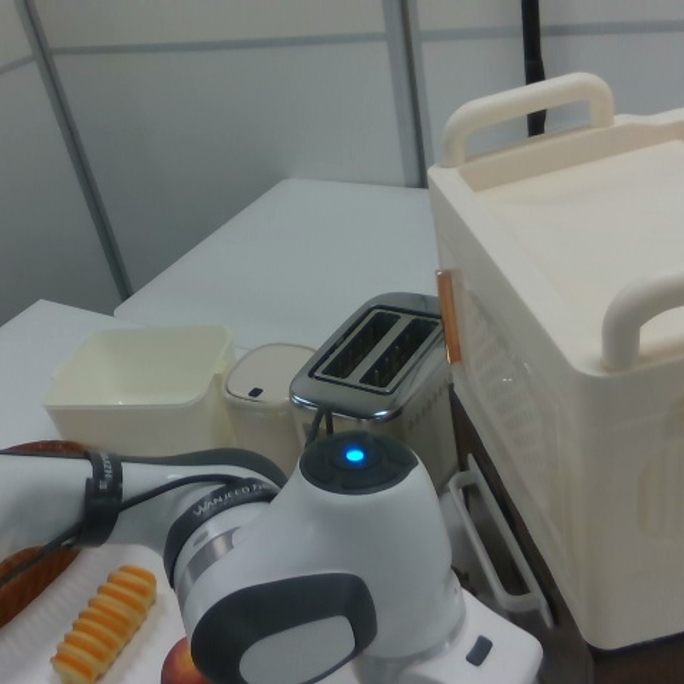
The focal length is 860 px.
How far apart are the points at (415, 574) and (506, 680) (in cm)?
9.6
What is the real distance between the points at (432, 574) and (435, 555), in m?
0.013
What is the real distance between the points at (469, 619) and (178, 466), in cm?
22.0
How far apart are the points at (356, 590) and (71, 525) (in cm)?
19.3
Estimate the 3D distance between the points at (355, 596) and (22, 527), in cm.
21.0
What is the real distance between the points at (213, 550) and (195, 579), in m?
0.020
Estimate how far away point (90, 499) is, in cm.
56.8
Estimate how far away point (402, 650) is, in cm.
54.6
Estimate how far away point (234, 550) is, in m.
0.524
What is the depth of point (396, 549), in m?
0.506
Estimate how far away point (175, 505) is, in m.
0.590
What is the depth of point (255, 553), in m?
0.512
